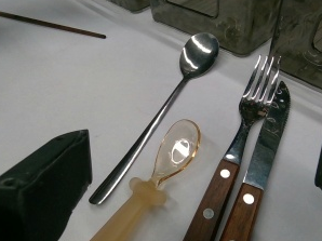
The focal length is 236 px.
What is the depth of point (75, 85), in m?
0.234
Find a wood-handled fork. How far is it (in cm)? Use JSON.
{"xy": [253, 104], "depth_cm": 18.6}
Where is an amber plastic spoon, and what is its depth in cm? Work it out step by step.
Pixel: (175, 152)
Edge pixels: (130, 179), (163, 202)
Size in the image = √((163 − 130)² + (202 − 179)²) = 40 px
Real size ≈ 2.5 cm
Distance = focal length × real size / size in the image = 236 × 2.5 / 40 = 14.8 cm
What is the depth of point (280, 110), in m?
0.178
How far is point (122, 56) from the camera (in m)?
0.259
